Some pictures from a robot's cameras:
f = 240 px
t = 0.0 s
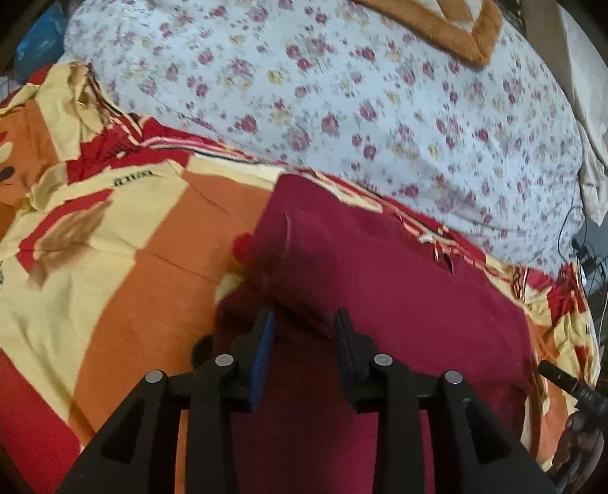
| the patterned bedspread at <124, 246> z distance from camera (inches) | 6.0 |
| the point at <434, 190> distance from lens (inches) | 13.1 |
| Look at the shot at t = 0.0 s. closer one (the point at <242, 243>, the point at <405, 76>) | point at <242, 243> |
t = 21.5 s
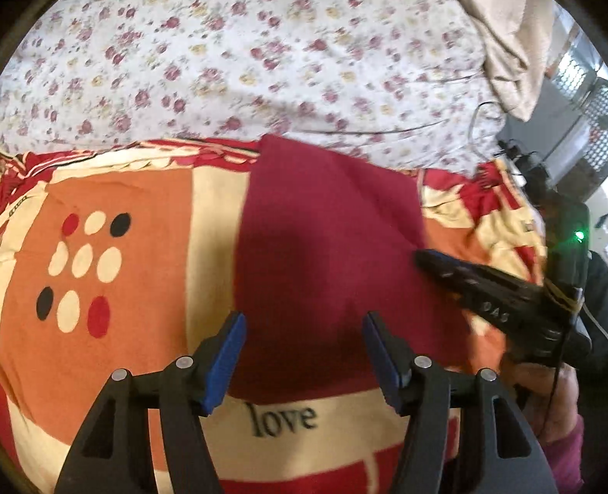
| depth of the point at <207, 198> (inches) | 9.9 |
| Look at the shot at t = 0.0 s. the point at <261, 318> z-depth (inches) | 4.2 |
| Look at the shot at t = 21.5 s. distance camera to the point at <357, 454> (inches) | 5.4 |
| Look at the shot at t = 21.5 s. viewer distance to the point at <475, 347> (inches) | 9.1 |
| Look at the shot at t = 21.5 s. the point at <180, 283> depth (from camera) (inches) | 7.1 |
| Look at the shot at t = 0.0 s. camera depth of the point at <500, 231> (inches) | 14.4 |
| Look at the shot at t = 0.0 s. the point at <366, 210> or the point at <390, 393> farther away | point at <366, 210> |
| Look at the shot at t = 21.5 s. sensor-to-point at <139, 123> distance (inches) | 10.4 |
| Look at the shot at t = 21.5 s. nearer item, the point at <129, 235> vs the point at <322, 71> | point at <129, 235> |
